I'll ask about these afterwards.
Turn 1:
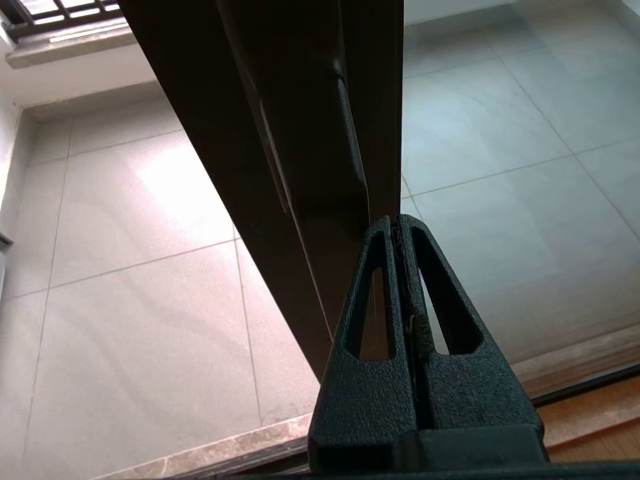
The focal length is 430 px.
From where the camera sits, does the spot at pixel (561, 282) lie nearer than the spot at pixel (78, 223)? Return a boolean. true
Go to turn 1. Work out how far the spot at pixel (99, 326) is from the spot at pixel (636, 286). 156 cm
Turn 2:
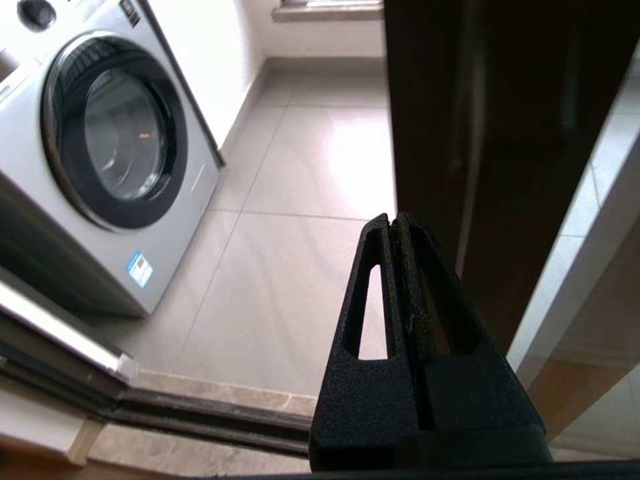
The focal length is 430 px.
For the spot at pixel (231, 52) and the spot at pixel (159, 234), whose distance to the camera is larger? the spot at pixel (231, 52)
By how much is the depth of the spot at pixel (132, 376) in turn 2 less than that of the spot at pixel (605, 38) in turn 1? 36 cm
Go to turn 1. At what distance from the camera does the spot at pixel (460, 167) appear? 138 cm
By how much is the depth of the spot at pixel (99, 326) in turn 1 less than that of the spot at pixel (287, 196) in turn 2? 21 cm
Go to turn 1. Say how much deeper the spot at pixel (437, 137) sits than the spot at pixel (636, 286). 32 cm
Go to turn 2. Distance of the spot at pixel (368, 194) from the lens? 143 cm
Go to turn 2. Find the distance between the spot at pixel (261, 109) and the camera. 179 cm
